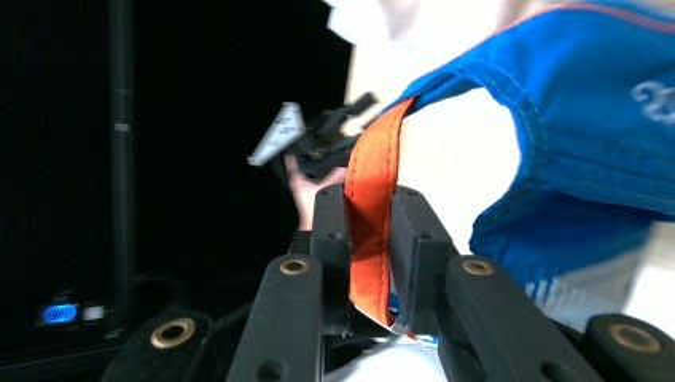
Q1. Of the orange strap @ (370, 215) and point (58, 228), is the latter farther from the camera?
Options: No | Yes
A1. Yes

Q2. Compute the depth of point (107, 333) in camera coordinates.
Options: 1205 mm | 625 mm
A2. 1205 mm

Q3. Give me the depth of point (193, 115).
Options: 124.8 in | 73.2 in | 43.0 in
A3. 43.0 in

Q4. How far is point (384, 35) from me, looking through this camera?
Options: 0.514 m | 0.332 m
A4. 0.514 m

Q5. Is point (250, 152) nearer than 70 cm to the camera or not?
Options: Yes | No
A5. No

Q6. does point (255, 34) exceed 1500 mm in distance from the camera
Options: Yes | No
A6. No

